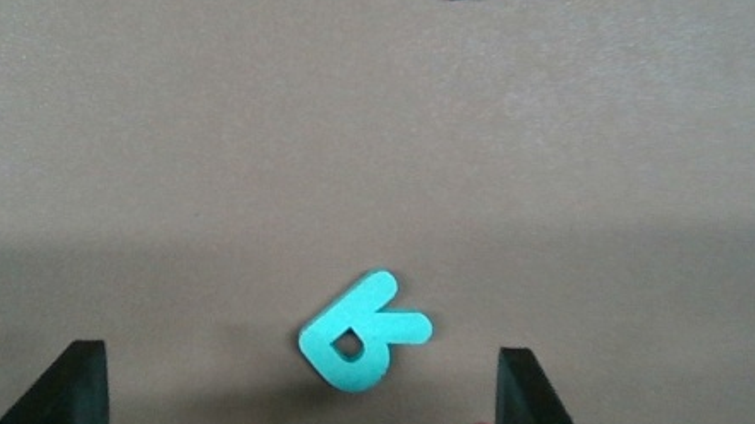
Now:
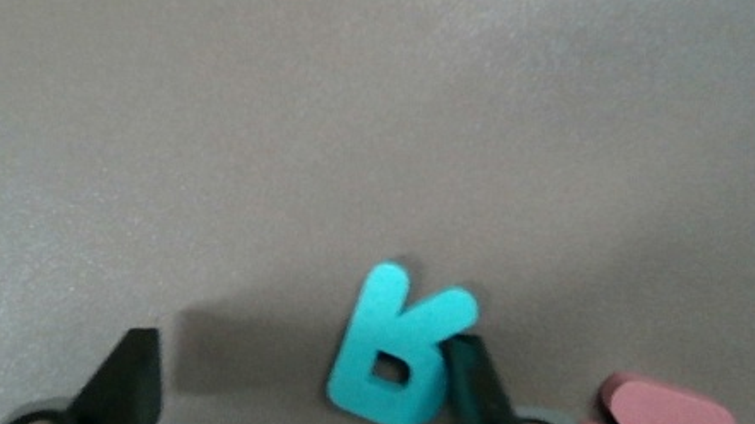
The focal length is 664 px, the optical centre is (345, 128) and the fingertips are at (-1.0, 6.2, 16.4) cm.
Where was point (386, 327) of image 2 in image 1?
[364, 314]
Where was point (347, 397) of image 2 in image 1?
[311, 349]
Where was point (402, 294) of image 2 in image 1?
[388, 298]
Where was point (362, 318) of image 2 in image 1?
[354, 301]
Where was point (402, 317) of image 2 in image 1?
[378, 313]
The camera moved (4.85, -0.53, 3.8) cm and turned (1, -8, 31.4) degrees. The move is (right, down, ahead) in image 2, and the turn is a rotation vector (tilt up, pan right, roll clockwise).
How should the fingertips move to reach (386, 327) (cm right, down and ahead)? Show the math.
Same point in image 1: (364, 314)
Lens distortion: small
With the camera's turn undone = (364, 314) rotated by (-1, 8, -31.4) degrees = (554, 267)
Parallax in x = 554 − 386 = 168 px
Pixels from centre = 554 − 345 = 209 px
Depth = (focal length × move right − pixels from centre × move ahead) / parallax = (664 × 4.85 − 209 × 3.8) / 168 = (3220.4 − 794.2) / 168 = 2426.2 / 168 = 14.4 cm
Right of the camera = (x − centre x) × depth / focal length = (386 − 345) × 14.4 / 664 = 0.9 cm
Down from the camera = (y − centre y) × depth / focal length = (327 − 128) × 14.4 / 664 = 4.3 cm
From the fingertips = (right, down, depth) − fingertips = (0.9, 4.3, 14.4) − (-1.0, 6.2, 16.4) = (1.9, -1.9, -2.0) cm
Between the fingers? no
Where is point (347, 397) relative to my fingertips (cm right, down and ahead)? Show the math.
Same point in image 1: (311, 349)
Lens distortion: small
With the camera's turn undone = (311, 349) rotated by (-1, 8, -31.4) degrees = (526, 325)
Parallax in x = 526 − 347 = 179 px
Pixels from centre = 526 − 345 = 181 px
Depth = (focal length × move right − pixels from centre × move ahead) / parallax = (664 × 4.85 − 181 × 3.8) / 179 = (3220.4 − 687.8) / 179 = 2532.6 / 179 = 14.1 cm
Right of the camera = (x − centre x) × depth / focal length = (347 − 345) × 14.1 / 664 = 0.0 cm
Down from the camera = (y − centre y) × depth / focal length = (397 − 128) × 14.1 / 664 = 5.7 cm
From the fingertips = (right, down, depth) − fingertips = (0.0, 5.7, 14.1) − (-1.0, 6.2, 16.4) = (1.0, -0.5, -2.3) cm
Between the fingers? yes
